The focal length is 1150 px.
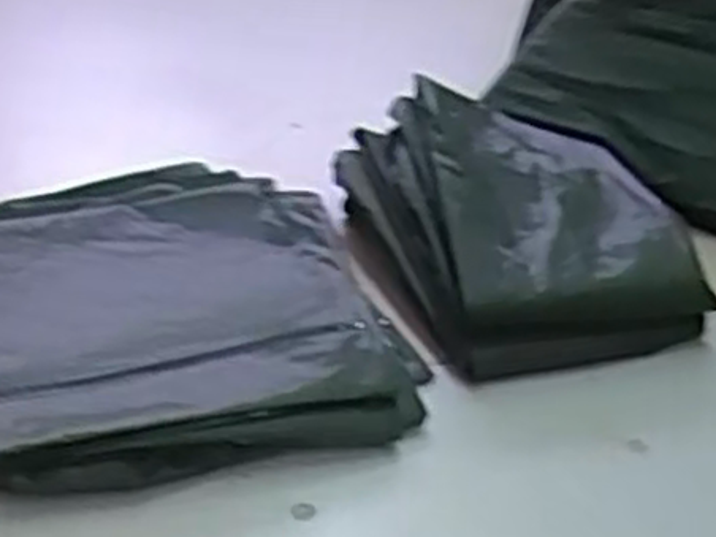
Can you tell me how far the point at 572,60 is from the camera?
3.727ft

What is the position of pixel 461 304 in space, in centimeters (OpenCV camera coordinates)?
(7.0, 2.5, 78.5)

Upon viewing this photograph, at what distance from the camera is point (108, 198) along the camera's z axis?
37.18 inches

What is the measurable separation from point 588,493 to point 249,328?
24.7cm

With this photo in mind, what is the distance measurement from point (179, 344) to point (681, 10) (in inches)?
27.09

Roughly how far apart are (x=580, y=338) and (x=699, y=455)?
129 millimetres

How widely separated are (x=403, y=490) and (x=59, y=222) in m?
0.391

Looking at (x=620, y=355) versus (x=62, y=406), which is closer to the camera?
(x=62, y=406)

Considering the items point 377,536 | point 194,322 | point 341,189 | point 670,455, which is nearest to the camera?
point 377,536

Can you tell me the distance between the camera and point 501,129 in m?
1.010

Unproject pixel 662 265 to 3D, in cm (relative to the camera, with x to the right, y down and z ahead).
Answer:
(21.9, -0.2, 84.3)

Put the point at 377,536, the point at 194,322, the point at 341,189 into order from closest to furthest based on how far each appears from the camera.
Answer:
the point at 377,536 → the point at 194,322 → the point at 341,189

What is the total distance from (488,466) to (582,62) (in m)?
0.552

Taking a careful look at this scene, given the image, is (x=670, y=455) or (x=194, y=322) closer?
(x=670, y=455)

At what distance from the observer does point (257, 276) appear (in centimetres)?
85.7

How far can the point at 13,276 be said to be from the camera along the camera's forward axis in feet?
2.830

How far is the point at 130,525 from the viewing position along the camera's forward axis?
0.651 metres

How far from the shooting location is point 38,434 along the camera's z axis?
25.97 inches

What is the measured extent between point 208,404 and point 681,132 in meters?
0.612

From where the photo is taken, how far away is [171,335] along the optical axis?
784 millimetres

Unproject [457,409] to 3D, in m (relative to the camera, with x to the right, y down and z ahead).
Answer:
(0.065, 0.092, 0.755)

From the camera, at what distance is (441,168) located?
2.977ft
